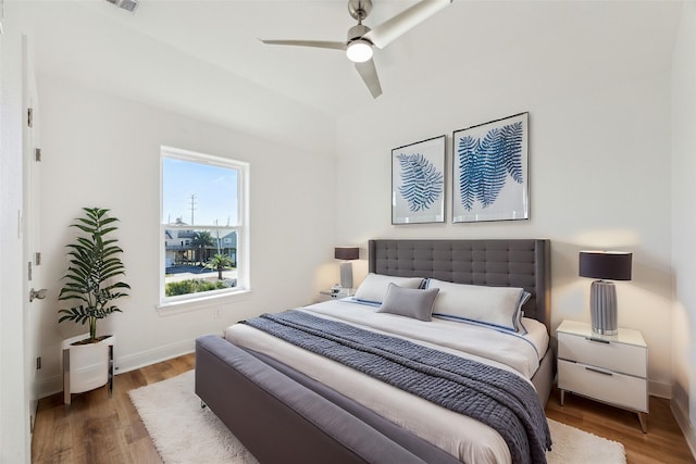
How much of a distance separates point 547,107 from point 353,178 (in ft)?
8.29

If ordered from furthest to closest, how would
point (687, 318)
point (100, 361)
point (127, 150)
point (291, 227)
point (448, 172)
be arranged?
point (291, 227) → point (448, 172) → point (127, 150) → point (100, 361) → point (687, 318)

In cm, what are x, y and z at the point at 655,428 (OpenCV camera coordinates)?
(211, 135, 203)

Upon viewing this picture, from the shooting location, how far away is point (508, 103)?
305 cm

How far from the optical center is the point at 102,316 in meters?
2.53

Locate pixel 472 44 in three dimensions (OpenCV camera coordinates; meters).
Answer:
(1.08, -1.63, 2.57)

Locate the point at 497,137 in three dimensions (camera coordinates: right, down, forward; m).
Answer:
(1.57, -0.99, 3.11)

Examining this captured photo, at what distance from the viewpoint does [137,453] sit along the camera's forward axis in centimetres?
181

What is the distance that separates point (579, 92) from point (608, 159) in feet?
2.20

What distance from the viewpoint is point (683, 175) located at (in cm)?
207

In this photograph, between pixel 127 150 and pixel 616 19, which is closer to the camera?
pixel 616 19

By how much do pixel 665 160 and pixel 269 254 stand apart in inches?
162

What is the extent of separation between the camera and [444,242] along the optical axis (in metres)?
3.40

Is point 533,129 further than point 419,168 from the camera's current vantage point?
No

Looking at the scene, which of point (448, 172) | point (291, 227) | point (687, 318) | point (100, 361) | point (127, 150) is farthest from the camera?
point (291, 227)

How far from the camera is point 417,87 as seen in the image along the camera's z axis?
10.9ft

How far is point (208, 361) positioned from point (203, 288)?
1.71 metres

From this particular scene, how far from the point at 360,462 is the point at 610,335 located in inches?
90.6

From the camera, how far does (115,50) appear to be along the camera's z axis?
2443mm

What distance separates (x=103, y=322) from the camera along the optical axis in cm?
275

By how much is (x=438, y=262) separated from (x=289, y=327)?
188 centimetres

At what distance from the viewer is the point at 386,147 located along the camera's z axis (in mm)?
4098

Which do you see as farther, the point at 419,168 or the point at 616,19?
the point at 419,168
